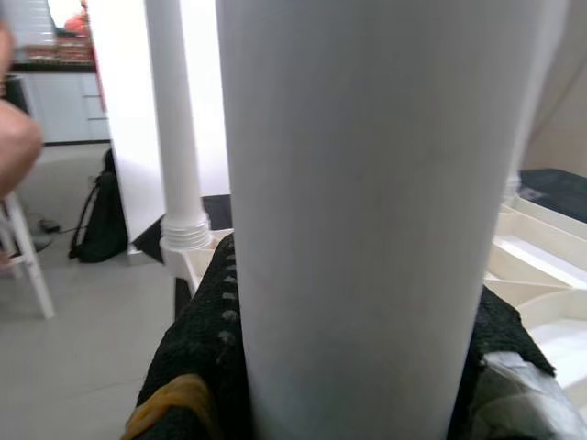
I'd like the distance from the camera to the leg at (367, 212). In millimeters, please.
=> About 51 millimeters
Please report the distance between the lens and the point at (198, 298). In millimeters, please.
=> About 67 millimeters
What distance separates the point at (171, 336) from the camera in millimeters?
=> About 60 millimeters
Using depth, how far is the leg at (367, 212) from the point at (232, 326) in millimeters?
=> About 29 millimeters
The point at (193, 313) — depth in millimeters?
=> About 63 millimeters
